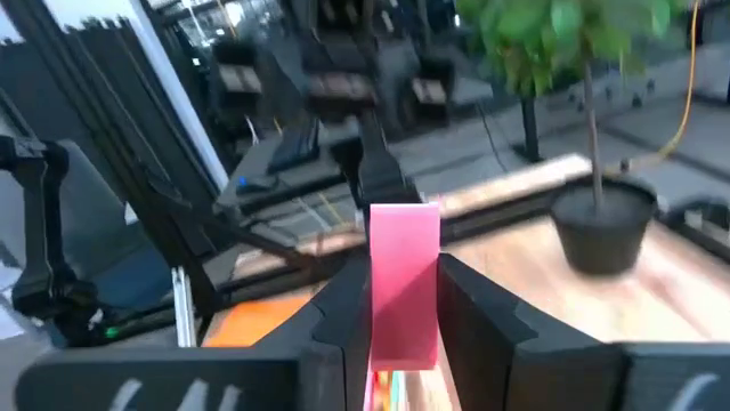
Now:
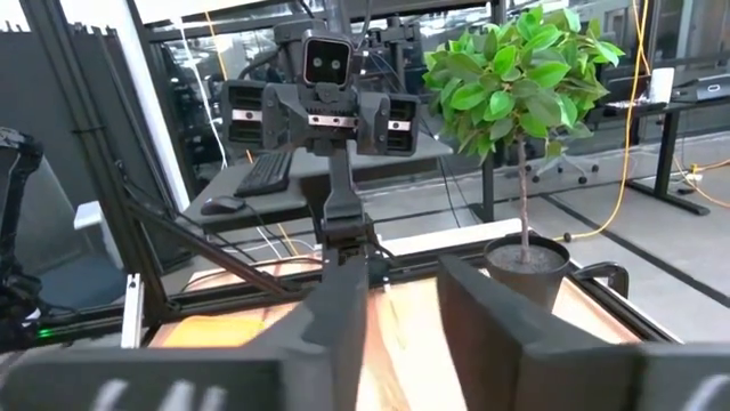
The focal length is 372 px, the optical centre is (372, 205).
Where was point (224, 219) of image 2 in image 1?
[260, 198]
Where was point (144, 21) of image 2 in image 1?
[153, 5]
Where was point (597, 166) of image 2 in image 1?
[652, 82]
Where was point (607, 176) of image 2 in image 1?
[666, 92]
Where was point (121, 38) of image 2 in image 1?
[134, 27]
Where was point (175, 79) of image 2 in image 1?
[196, 61]
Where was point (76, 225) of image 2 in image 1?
[128, 220]
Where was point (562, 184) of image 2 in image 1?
[613, 108]
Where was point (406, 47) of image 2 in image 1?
out of view
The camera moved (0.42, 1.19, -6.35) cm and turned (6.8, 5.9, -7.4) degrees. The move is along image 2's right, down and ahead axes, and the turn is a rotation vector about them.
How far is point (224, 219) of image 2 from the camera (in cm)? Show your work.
In image 1: (260, 198)
Lens distortion: small
With the camera's turn undone = (260, 198) rotated by (-6.8, -5.9, 7.4) degrees = (215, 225)
Shift in x = 215 - 224 = -9 px, too small to triangulate
Depth ≈ 99.0 cm
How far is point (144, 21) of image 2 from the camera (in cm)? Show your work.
In image 1: (153, 5)
Lens distortion: small
With the camera's turn undone = (153, 5) rotated by (-6.8, -5.9, 7.4) degrees = (139, 20)
Shift in x = 139 - 144 = -5 px, too small to triangulate
Depth ≈ 334.5 cm
